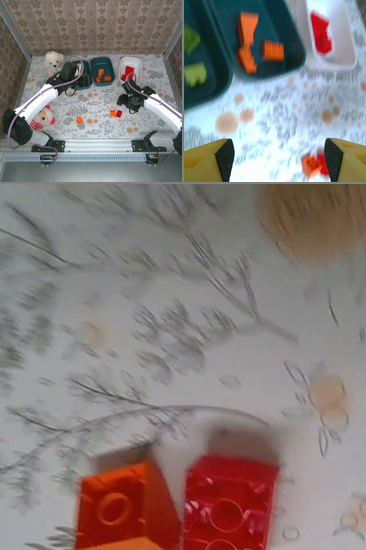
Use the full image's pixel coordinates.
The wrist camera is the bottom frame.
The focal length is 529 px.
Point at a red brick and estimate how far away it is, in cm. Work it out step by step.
Pixel: (227, 526)
Edges: (182, 521), (268, 532)
Size in the image = √((268 - 182)² + (532 - 521)²) = 87 px
Physical size ≈ 3.1 cm
Distance from the camera = focal length · physical size / size in the image = 529 · 3.1 / 87 = 18.8 cm
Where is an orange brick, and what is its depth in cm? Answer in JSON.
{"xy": [124, 514], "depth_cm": 19.6}
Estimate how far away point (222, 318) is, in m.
0.192
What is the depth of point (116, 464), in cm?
21.7
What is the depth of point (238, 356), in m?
0.195
